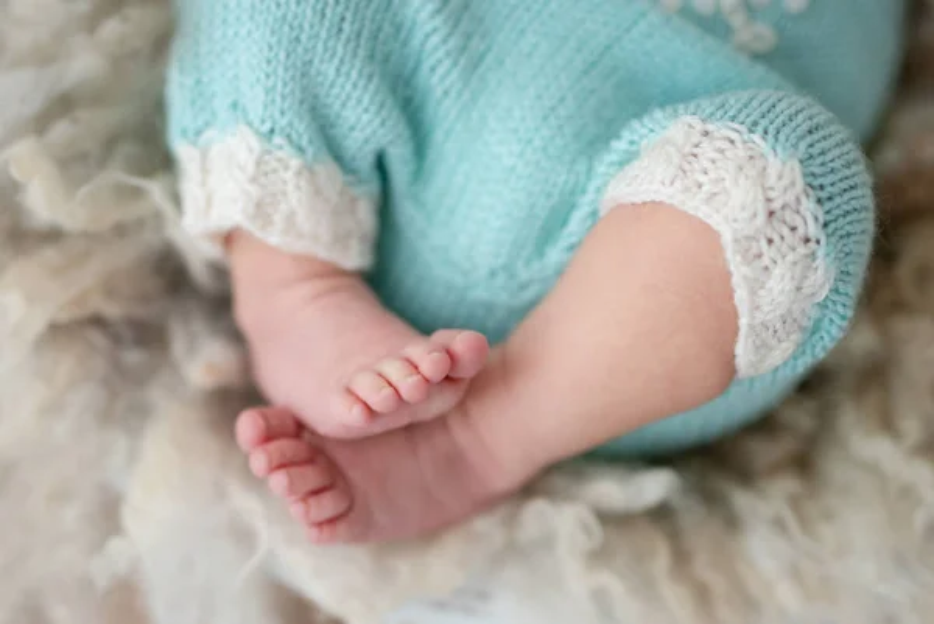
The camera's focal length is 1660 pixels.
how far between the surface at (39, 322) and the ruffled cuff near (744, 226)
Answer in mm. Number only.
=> 202
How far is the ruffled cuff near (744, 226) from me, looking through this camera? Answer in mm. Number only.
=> 413
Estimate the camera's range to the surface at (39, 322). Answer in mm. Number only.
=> 474
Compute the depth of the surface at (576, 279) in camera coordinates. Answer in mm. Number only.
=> 442
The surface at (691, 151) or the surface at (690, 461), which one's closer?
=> surface at (691, 151)
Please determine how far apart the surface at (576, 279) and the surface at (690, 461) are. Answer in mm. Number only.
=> 94
